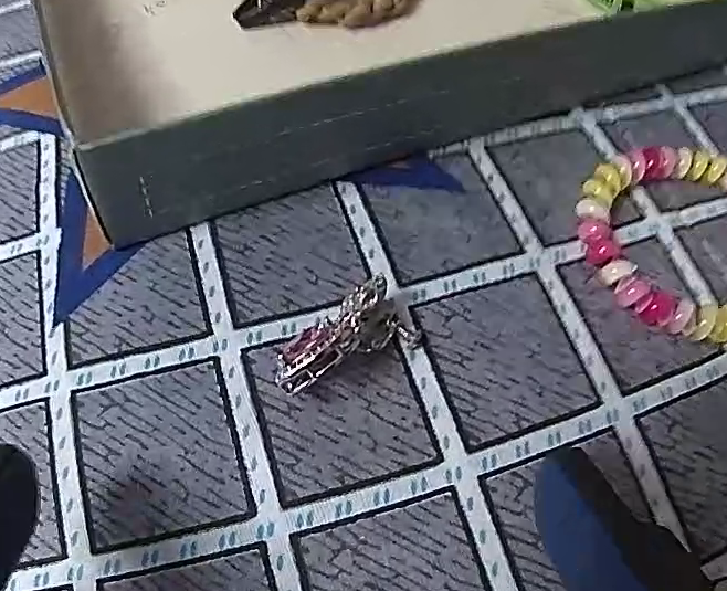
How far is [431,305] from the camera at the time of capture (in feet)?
0.516

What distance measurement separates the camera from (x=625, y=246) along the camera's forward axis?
0.557ft

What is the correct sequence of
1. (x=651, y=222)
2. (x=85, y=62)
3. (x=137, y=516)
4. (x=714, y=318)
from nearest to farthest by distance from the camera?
1. (x=137, y=516)
2. (x=714, y=318)
3. (x=651, y=222)
4. (x=85, y=62)

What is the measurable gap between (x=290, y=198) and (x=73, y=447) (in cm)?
8.2

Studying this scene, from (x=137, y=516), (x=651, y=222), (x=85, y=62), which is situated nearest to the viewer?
(x=137, y=516)

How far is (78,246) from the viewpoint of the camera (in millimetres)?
162

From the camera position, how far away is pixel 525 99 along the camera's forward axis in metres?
0.184

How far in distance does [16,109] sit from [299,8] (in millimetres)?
98

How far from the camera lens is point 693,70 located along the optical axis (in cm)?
21.2

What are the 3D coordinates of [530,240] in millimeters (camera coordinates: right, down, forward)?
(43, -14, 169)

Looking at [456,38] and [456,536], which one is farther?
[456,38]

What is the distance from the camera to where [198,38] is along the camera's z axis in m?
0.204

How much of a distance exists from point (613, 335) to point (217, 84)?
0.131 metres

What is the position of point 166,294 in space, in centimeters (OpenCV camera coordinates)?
(-4.6, 0.0, 15.4)

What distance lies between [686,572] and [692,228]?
4.88 inches

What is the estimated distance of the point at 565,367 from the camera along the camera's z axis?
150 mm

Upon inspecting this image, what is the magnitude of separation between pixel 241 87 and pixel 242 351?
0.281ft

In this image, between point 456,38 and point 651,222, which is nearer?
point 651,222

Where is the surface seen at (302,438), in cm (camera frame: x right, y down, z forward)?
(-1.2, 2.9, 13.8)

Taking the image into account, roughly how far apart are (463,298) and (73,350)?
0.091m

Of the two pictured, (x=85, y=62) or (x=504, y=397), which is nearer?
(x=504, y=397)

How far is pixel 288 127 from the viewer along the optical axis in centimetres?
15.2

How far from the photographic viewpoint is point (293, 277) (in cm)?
16.0
